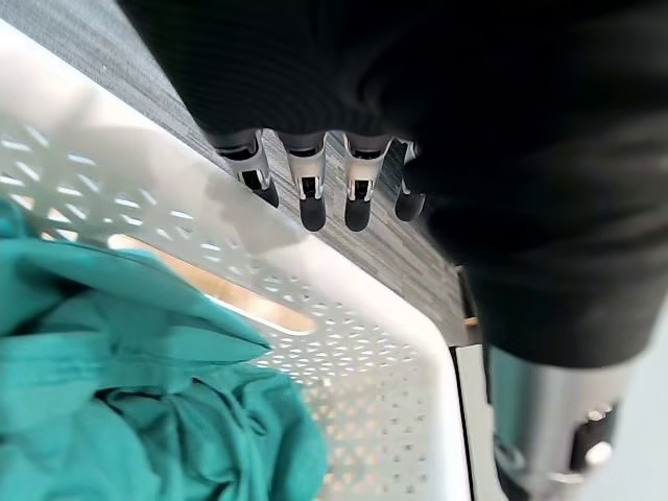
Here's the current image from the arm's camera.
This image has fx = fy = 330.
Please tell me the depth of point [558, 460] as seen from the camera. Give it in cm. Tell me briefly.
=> Close to 6.7 centimetres.
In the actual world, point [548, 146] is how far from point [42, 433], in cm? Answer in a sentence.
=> My estimate is 14.6 centimetres.
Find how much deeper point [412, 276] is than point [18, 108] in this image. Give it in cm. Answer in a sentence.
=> Point [412, 276] is farther by 105.4 centimetres.
